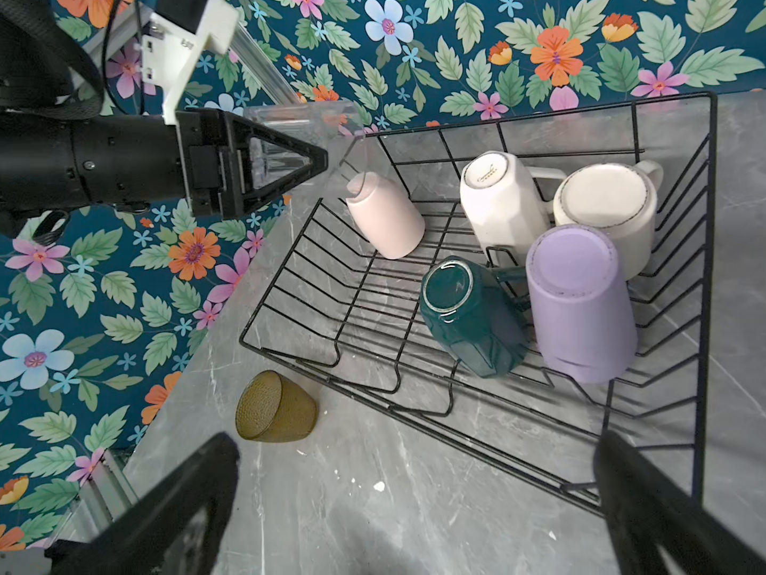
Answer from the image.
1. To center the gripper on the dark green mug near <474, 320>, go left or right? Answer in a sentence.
The side of the gripper that the dark green mug near <474, 320> is on is the right.
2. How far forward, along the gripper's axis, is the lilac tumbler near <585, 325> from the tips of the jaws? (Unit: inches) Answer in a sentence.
Projected onto the approach axis, the distance from the fingertips to the lilac tumbler near <585, 325> comes to 5.7 inches.
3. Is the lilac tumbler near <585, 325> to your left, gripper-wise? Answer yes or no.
No
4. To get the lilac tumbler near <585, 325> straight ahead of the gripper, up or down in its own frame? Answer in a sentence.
For pointing at the lilac tumbler near <585, 325>, the required vertical shift in the gripper frame is down.
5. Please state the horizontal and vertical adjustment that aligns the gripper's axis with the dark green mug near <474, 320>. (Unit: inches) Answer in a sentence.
The alignment correction needed for the dark green mug near <474, 320> in the gripper frame is 2.2 inches right and 3.7 inches down.
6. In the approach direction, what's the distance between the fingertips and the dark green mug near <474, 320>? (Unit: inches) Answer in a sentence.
Along the gripper's pointing direction, the dark green mug near <474, 320> lies ahead of the fingertips by 7.0 inches.
